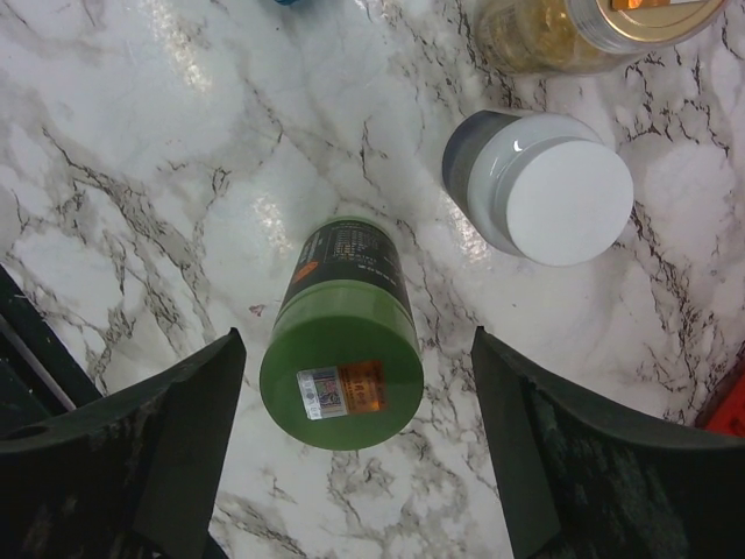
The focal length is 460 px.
From where this photo was taken, how far away is the cap at x=565, y=200?
a) 4.2 cm b) 13.4 cm c) 7.5 cm
Answer:
b
Looking at the gripper, is the cap at x=565, y=200 off to its left or its right?
a) right b) left
Answer:
a
L/R offset to the green bottle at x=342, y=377 from the tips?
Answer:
Left by 0.4 cm.
